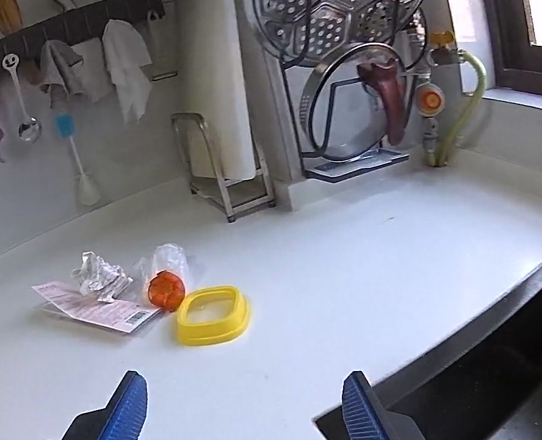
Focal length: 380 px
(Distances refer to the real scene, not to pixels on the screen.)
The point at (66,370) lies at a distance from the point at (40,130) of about 18 inches.
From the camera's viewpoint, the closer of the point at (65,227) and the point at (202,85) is the point at (202,85).
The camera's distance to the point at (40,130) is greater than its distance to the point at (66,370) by 10 inches.
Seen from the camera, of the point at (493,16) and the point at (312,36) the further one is the point at (493,16).
